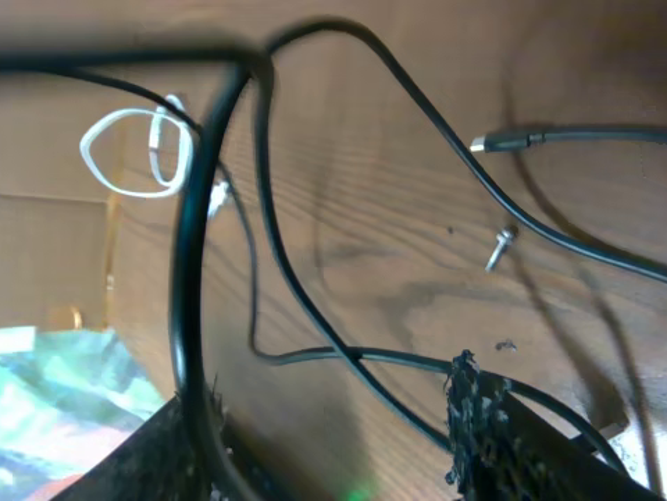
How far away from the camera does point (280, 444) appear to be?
35.9 cm

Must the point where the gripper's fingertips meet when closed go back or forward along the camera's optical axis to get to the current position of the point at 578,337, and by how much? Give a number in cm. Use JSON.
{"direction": "forward", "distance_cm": 9.9}

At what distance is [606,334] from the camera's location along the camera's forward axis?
7.32 inches

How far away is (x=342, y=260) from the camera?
0.306 metres

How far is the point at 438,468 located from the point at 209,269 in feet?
0.977

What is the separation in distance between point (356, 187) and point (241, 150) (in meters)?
0.159

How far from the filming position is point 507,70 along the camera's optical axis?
0.719 feet

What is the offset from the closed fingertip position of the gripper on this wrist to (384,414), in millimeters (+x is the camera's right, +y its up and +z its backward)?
(34, -65, -181)

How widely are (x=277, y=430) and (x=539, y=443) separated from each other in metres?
0.330

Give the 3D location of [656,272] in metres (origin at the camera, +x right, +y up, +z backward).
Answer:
(0.122, -0.008, -0.173)

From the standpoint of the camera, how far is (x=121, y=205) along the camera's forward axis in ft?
2.272

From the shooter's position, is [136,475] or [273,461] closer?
[136,475]

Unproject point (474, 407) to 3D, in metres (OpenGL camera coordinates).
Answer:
(0.026, -0.029, -0.083)

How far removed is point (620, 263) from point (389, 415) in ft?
0.504

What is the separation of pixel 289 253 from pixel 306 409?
0.118 meters

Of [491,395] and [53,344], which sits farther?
[53,344]

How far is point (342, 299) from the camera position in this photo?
30.5 cm

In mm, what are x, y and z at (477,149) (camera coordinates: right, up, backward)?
(73, 51, -231)

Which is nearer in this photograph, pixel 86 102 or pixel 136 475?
pixel 136 475

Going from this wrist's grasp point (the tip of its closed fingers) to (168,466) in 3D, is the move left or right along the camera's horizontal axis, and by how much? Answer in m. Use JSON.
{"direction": "left", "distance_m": 0.023}

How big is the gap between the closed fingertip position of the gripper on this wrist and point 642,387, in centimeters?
14.8

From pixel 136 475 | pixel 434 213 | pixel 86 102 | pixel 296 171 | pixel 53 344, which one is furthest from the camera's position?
pixel 53 344

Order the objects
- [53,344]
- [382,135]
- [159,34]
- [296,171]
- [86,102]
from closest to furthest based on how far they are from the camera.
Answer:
[382,135]
[296,171]
[159,34]
[86,102]
[53,344]

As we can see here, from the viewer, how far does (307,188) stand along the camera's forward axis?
0.336 meters

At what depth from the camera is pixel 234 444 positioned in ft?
1.293

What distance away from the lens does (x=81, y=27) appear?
62.0 cm

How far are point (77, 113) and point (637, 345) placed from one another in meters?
0.722
